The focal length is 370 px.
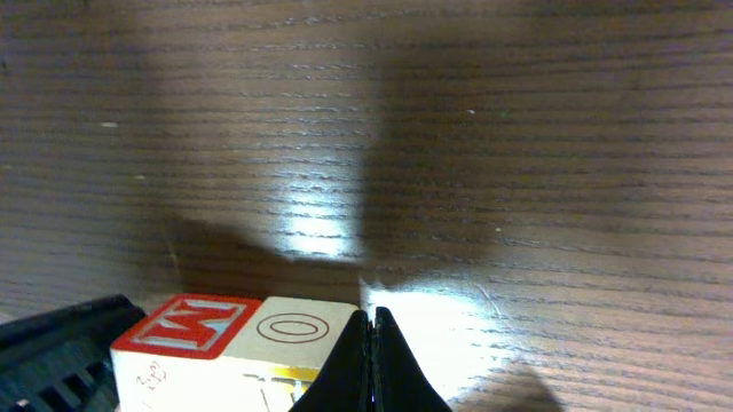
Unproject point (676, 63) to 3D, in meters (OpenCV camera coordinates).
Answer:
(0.069, -0.031, 0.081)

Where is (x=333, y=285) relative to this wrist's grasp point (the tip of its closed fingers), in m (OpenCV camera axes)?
(-0.008, -0.011, 0.015)

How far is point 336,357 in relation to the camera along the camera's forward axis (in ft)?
0.223

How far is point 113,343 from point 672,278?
0.468 feet

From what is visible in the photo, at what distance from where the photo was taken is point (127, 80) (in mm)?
106

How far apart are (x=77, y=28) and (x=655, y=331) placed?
17.8cm

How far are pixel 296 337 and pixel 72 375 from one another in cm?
5.6

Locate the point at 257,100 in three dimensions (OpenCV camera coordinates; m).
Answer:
(-0.029, -0.028, 0.100)

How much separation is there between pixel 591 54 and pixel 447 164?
0.040 meters

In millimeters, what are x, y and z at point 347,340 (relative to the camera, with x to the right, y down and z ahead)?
(-3, 27, 74)

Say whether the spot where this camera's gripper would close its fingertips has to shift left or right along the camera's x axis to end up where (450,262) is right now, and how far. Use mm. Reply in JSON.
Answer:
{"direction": "right", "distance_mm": 24}

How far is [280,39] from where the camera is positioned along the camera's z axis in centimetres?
9.5

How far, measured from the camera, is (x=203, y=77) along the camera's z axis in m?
0.101

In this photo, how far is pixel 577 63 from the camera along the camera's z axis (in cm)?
8.4

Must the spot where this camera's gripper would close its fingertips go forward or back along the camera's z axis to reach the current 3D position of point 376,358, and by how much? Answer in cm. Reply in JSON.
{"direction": "back", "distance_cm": 2.3}

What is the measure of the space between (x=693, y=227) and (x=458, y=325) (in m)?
0.062

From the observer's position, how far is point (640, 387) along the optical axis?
3.94 inches

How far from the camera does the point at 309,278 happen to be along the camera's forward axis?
0.110 meters

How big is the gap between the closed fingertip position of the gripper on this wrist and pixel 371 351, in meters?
0.019

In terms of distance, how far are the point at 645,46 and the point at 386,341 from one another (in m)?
0.085

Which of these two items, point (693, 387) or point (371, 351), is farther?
point (693, 387)

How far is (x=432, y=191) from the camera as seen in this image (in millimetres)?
98

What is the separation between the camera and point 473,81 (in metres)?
0.089
